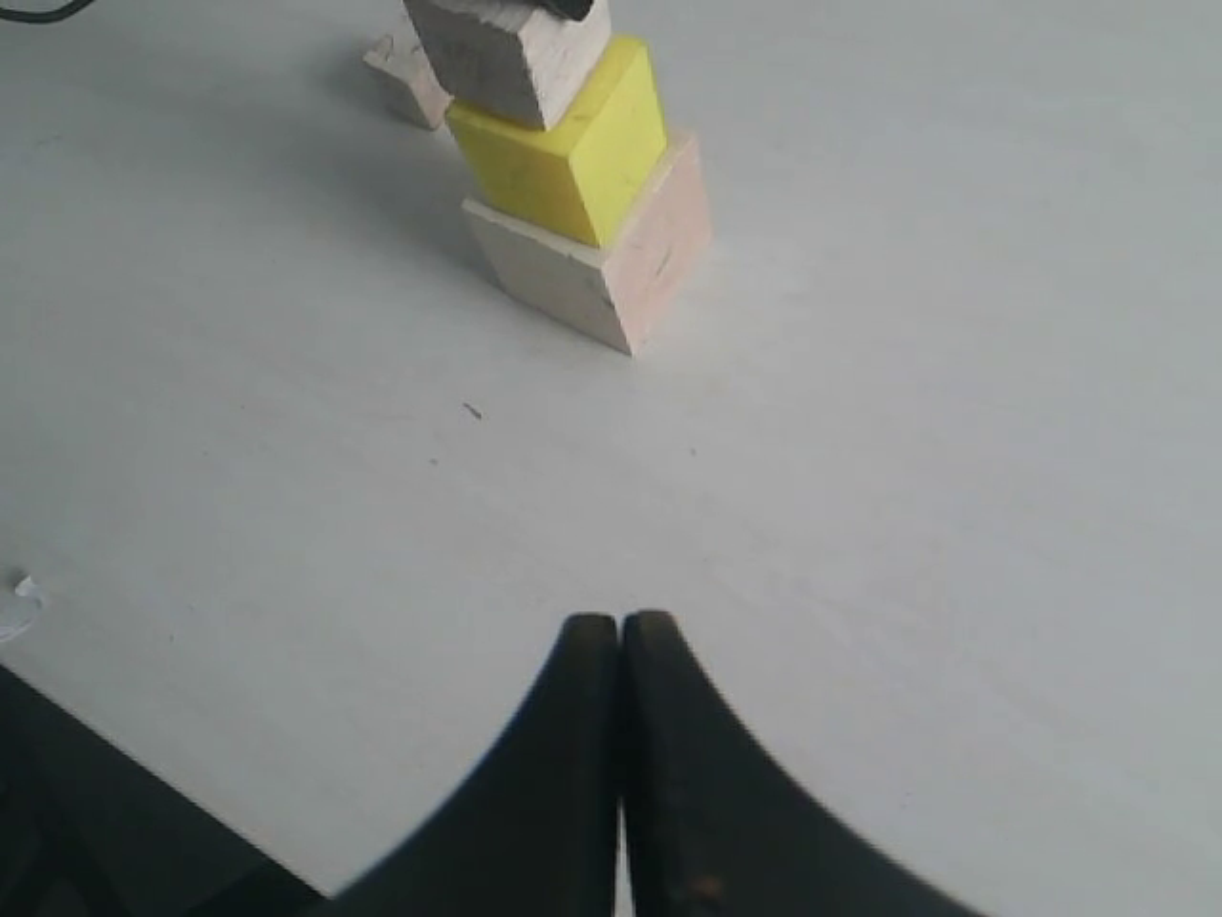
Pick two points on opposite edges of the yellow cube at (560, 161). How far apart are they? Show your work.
True size ≈ 8.2 cm
Edges: (483, 193), (661, 120)
Size in the image = √((661 − 483)² + (193 − 120)²) = 192 px
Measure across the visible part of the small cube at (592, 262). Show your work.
True size ≈ 10.9 cm
Edges: (506, 290), (710, 225)
Size in the image = √((710 − 506)² + (290 − 225)²) = 214 px
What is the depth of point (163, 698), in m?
0.45
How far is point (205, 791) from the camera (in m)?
0.42
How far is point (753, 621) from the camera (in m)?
0.40
